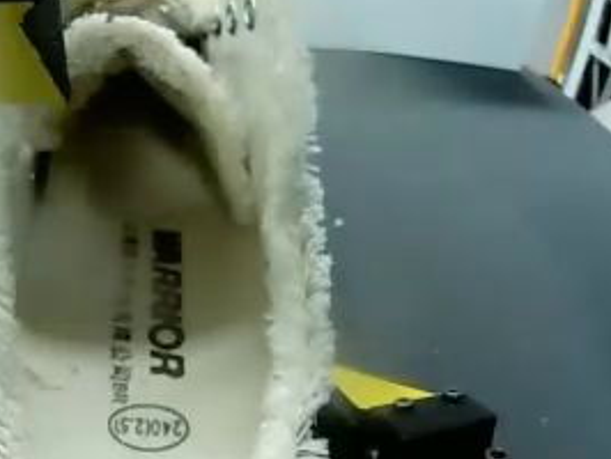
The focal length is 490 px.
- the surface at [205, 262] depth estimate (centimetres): 13
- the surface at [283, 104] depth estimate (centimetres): 10
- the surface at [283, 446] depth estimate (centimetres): 8
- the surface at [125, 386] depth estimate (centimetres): 10
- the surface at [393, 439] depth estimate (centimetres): 8
